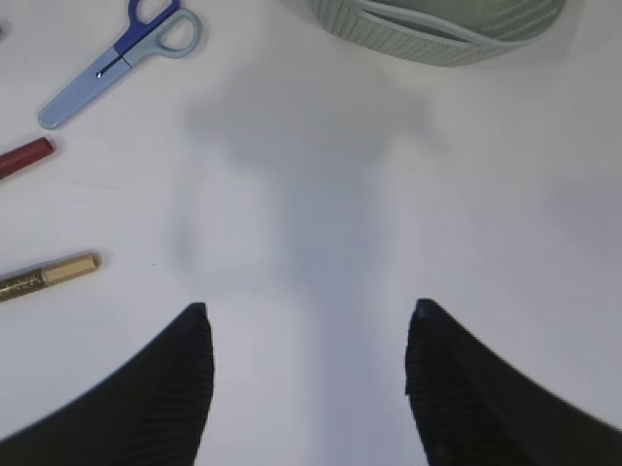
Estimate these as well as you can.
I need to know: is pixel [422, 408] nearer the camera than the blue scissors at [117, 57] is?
Yes.
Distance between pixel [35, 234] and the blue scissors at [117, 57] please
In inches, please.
Close to 5.0 inches.
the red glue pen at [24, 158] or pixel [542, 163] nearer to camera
The red glue pen at [24, 158].
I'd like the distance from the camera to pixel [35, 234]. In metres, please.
I'd say 0.316 metres.
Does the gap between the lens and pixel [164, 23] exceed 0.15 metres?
Yes.
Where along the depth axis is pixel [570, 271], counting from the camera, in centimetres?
Around 35.6 centimetres.
